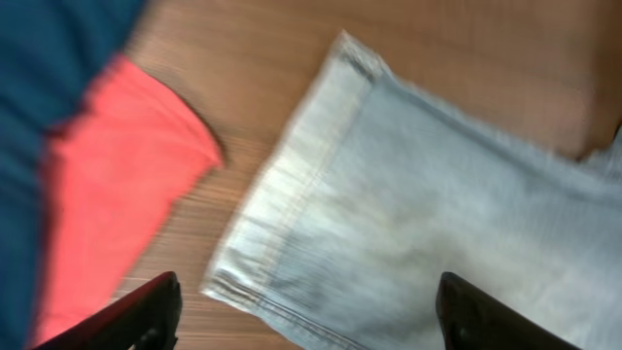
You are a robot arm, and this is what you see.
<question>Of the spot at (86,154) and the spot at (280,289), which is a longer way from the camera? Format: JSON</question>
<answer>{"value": "spot at (280,289)"}</answer>
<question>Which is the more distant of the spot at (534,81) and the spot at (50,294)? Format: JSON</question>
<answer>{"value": "spot at (534,81)"}</answer>
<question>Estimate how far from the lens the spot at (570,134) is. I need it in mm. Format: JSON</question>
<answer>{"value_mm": 275}</answer>
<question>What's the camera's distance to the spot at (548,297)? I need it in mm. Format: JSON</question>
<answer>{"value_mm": 279}</answer>
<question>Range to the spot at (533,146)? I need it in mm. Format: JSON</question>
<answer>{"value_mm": 267}</answer>
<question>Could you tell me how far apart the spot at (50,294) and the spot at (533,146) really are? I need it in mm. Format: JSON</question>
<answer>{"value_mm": 366}</answer>
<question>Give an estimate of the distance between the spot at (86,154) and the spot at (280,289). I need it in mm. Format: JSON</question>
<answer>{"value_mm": 151}</answer>
